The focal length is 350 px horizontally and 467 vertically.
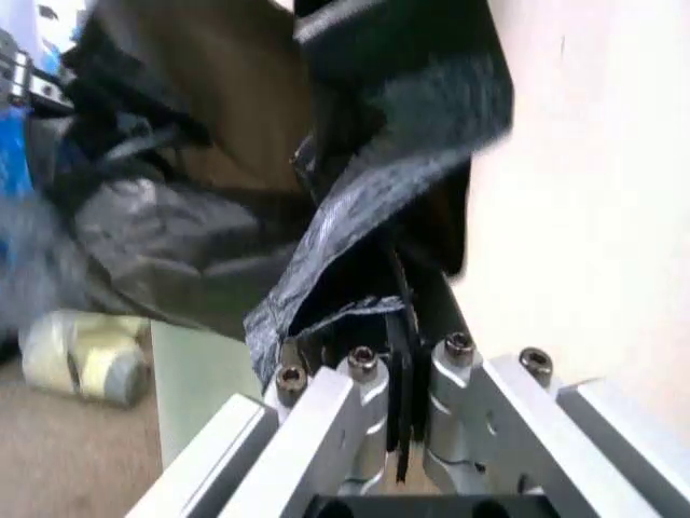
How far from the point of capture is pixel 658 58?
0.37 m

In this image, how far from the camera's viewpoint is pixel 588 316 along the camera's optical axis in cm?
42.8

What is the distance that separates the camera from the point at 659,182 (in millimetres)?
381

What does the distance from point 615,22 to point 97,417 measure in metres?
0.75

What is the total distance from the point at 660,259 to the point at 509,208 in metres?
0.16

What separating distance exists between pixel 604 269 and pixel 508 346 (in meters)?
0.13

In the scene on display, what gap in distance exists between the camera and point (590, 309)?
0.42 metres

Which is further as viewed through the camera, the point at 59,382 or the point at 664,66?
the point at 59,382

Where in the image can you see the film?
[357, 217]

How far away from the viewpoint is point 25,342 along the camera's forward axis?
52.2cm

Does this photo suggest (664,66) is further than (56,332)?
No

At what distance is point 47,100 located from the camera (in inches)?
10.28

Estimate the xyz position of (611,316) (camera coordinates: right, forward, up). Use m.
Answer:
(0.324, 0.416, -0.050)

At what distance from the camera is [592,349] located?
0.43 metres

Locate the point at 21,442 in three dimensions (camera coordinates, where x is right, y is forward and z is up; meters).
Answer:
(-0.414, 0.446, -0.176)

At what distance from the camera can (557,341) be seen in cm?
44.5

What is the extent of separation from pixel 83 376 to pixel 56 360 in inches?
1.68
